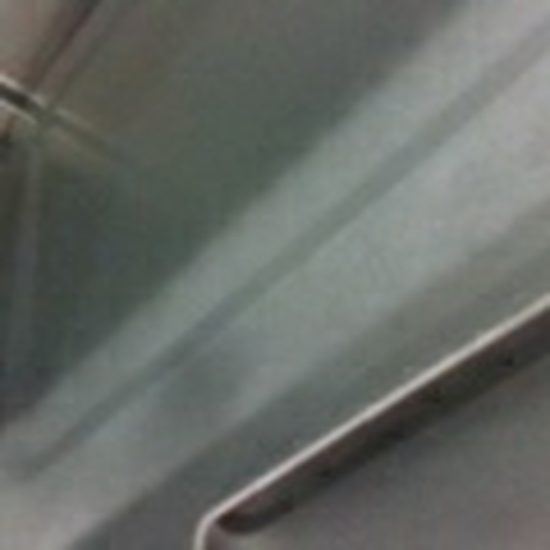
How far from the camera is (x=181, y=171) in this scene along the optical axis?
15.1 cm

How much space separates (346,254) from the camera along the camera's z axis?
0.337ft

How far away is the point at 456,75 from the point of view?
3.93 inches

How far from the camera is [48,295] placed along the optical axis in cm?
17.6

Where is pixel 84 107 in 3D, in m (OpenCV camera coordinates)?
(-0.064, -0.057, 0.212)

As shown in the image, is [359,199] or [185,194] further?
[185,194]

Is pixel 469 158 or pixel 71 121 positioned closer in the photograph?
pixel 469 158

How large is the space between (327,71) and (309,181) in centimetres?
2.2

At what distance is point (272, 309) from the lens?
110mm

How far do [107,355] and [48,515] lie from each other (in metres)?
0.032

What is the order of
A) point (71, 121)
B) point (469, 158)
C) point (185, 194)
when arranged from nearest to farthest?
point (469, 158), point (185, 194), point (71, 121)

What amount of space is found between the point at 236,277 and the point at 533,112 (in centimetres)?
5.6

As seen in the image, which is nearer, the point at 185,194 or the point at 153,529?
the point at 153,529

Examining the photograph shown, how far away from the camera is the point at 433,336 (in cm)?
8.6

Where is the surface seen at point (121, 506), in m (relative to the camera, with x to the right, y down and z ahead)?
(-0.030, 0.036, 0.119)

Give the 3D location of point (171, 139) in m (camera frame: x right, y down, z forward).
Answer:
(-0.029, -0.036, 0.160)

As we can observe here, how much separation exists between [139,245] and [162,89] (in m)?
0.047

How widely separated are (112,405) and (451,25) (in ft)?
0.295

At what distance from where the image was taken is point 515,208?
0.084 meters

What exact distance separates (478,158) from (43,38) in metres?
0.212

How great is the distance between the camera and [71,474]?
0.135m

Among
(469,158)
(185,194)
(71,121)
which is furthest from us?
(71,121)

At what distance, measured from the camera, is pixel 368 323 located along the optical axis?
9.4 cm
